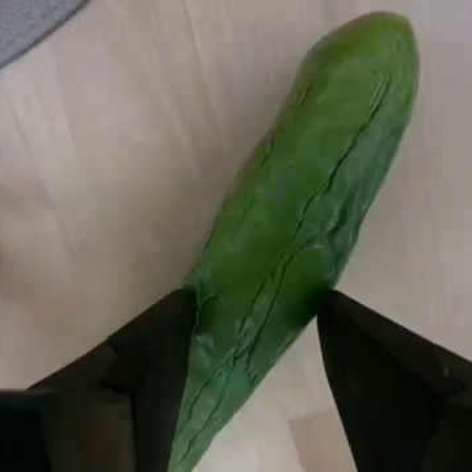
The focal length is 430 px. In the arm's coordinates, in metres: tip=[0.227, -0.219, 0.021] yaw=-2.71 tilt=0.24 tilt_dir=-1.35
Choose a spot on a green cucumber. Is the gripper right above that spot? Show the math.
Green cucumber: pixel (298, 223)
Spot straight below the gripper: (255, 314)
Error right in the image ≈ 0.008 m
Error up in the image ≈ 0.024 m
Image right, in the arm's axes = (cos(yaw), sin(yaw)) = (cos(-2.71), sin(-2.71)) = (-0.908, -0.418)
Image up, in the arm's axes = (-sin(yaw), cos(yaw)) = (0.418, -0.908)
Move = error right × image right + error up × image up = 0.008 × (-0.908, -0.418) + 0.024 × (0.418, -0.908) = (0.003, -0.025) m
Target = tip + move = (0.227, -0.219) + (0.003, -0.025) = (0.230, -0.244) m
Length of the move = √(0.003² + (-0.025)²) = 0.025 m
Lined up (within 0.02 m)? 0.025 ≥ 0.02, so no
